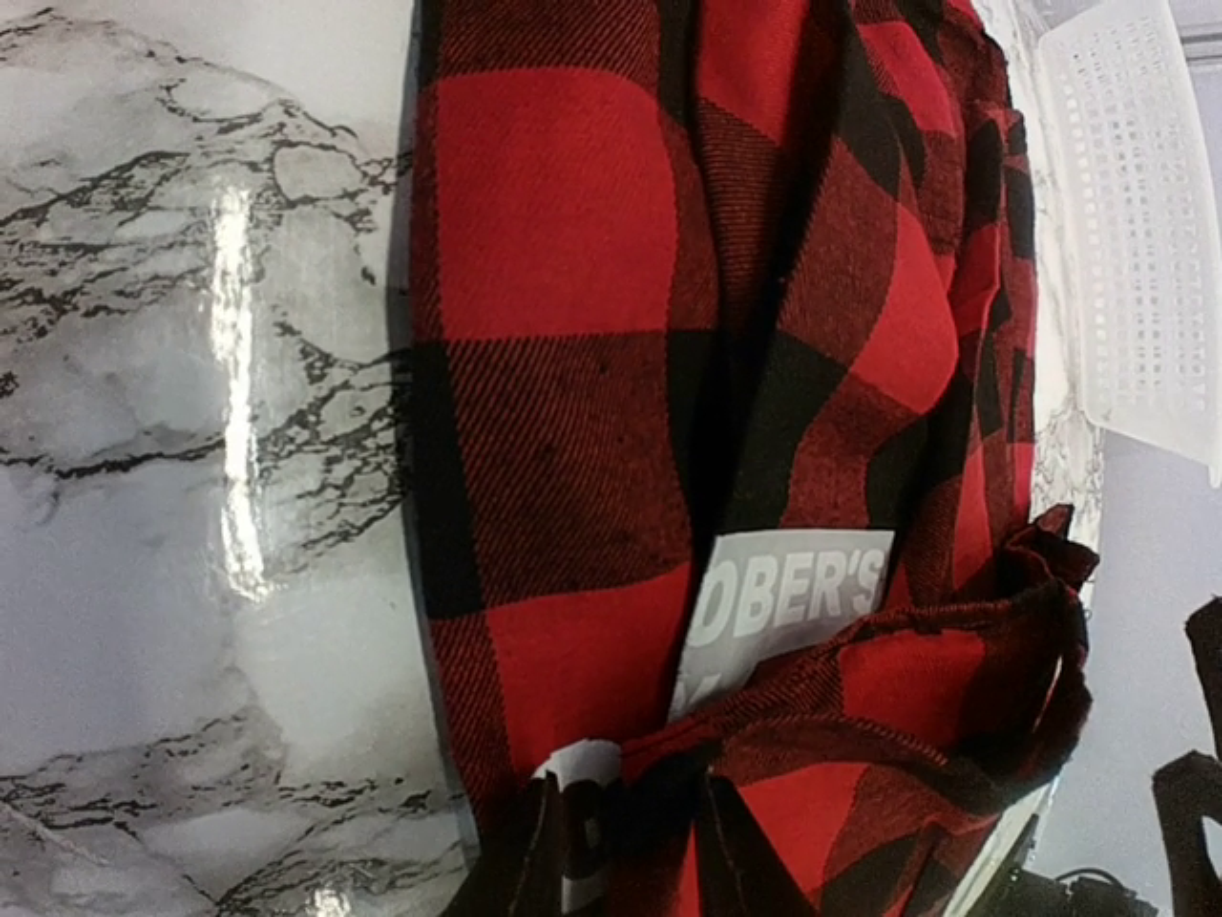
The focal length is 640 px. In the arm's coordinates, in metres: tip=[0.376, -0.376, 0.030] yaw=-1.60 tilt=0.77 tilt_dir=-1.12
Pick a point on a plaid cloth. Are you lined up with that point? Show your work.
Plaid cloth: at (722, 272)
Spot straight below the gripper: (625, 804)
Error right in the image: about 0.025 m
Error up in the image: about 0.084 m
Image right, in the arm's axes = (cos(yaw), sin(yaw)) = (cos(-1.60), sin(-1.60)) = (-0.029, -1.000)
Image up, in the arm's axes = (-sin(yaw), cos(yaw)) = (1.000, -0.029)
Move = error right * image right + error up * image up = 0.025 * (-0.029, -1.000) + 0.084 * (1.000, -0.029) = (0.083, -0.027) m
New position = tip + move = (0.376, -0.376) + (0.083, -0.027) = (0.459, -0.403) m
Length of the move = sqrt(0.083^2 + (-0.027)^2) = 0.087 m
Lined up (within 0.02 m)? 0.087 >= 0.02, so no
